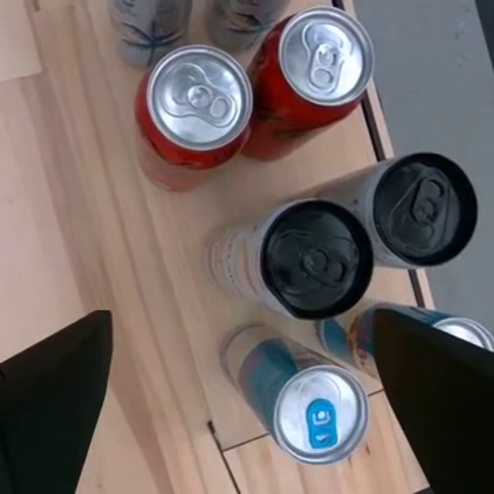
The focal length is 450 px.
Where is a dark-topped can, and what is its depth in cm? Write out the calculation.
Location: (408, 196)
Edge pixels: (383, 162), (426, 265)
Apparent size = √((426 - 383)² + (265 - 162)²) = 112 px
Real size ≈ 5.4 cm
Distance from the camera = focal length · real size / apparent size = 450 · 5.4 / 112 = 21.7 cm
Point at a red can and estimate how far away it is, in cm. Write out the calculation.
Location: (195, 89)
Edge pixels: (136, 118), (249, 118)
Apparent size = 249 - 136 = 113 px
Real size ≈ 5.8 cm
Distance from the camera = focal length · real size / apparent size = 450 · 5.8 / 113 = 23.1 cm
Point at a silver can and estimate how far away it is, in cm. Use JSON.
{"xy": [148, 21], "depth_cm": 26.9}
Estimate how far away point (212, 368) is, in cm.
35.4
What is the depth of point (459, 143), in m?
1.374
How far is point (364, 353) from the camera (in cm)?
28.6
